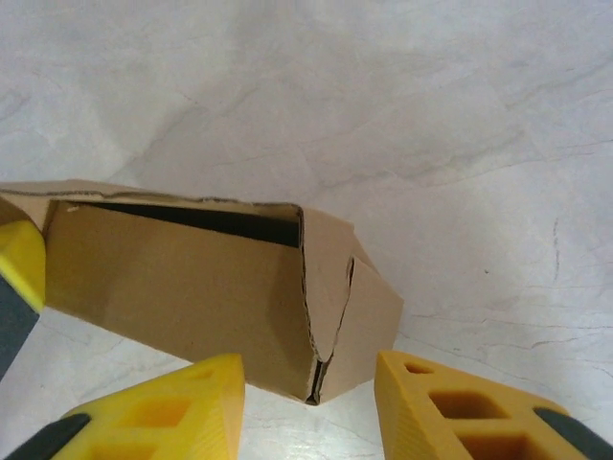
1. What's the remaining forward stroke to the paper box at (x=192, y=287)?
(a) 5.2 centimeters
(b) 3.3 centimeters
a
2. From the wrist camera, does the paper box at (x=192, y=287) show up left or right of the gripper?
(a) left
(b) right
a
